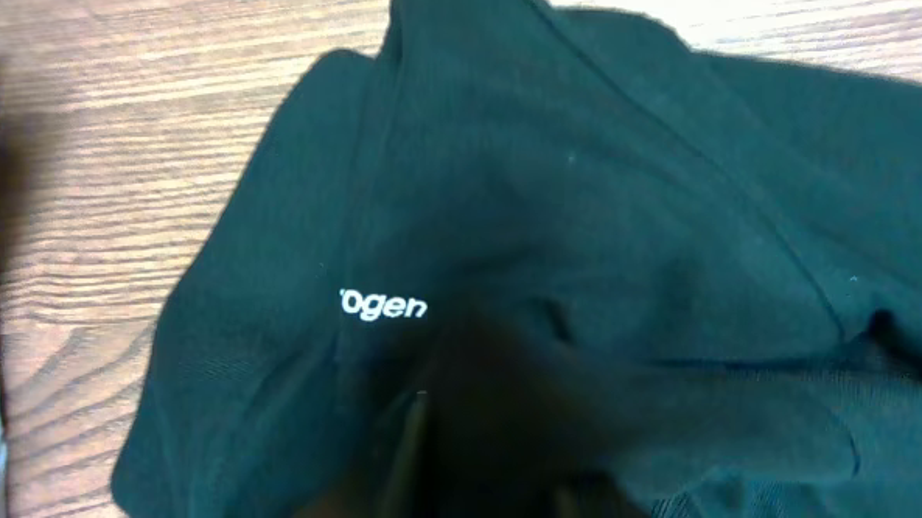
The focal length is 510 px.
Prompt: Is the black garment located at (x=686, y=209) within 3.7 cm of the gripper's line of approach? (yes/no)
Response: No.

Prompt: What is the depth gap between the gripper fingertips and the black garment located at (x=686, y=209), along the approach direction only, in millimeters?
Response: 93

